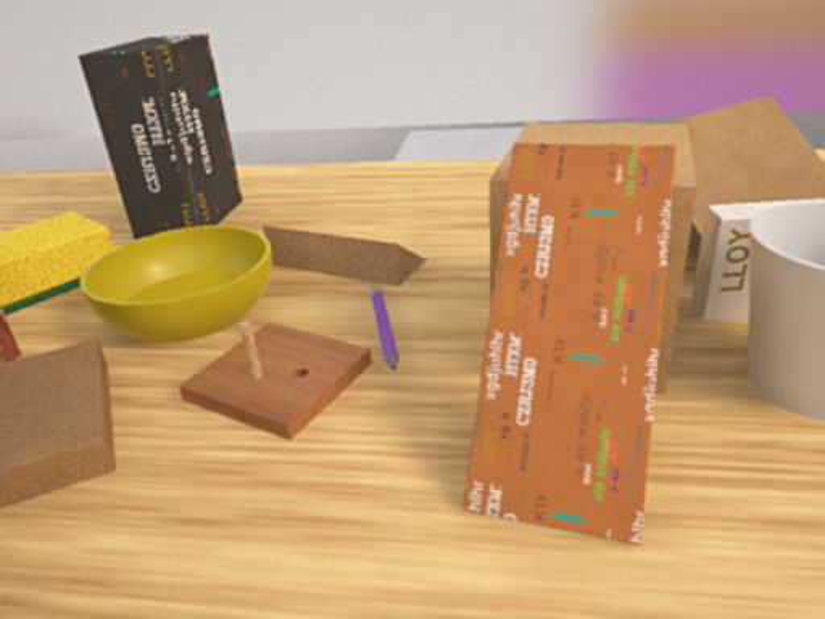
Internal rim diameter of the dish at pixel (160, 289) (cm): 11.0
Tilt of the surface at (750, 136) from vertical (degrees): 51
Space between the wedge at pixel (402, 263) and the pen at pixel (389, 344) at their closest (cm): 1.5
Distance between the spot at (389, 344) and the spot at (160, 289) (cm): 18.2
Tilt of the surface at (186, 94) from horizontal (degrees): 90
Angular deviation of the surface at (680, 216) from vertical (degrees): 0
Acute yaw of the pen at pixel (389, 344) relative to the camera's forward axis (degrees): 7
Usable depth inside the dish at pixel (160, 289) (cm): 2.9
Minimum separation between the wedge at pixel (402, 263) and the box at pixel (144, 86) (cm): 8.4
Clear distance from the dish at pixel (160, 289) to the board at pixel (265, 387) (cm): 2.0
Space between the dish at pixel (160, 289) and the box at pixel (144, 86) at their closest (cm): 5.9
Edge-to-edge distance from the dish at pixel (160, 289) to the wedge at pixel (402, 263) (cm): 1.6
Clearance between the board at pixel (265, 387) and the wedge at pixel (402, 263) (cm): 8.2
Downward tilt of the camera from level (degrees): 29
